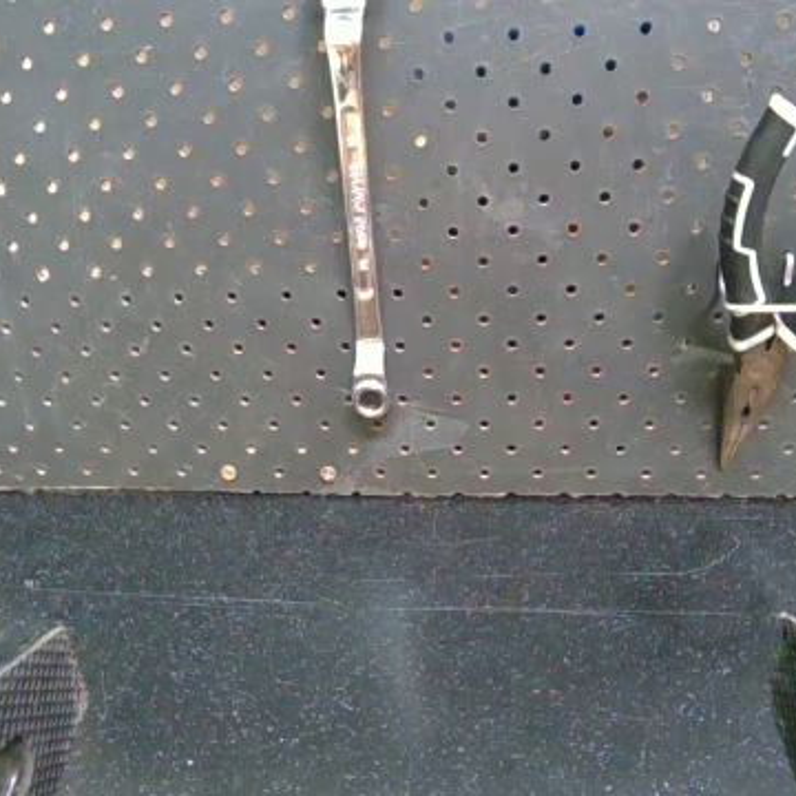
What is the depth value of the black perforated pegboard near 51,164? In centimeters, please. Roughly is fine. ~32 centimeters
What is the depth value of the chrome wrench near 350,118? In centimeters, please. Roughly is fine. ~29 centimeters
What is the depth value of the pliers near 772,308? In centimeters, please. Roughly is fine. ~29 centimeters
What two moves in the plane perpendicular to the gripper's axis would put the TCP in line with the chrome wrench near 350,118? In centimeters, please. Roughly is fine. left by 4 centimeters and up by 5 centimeters
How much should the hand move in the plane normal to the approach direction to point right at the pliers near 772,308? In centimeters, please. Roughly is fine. right by 13 centimeters and down by 2 centimeters
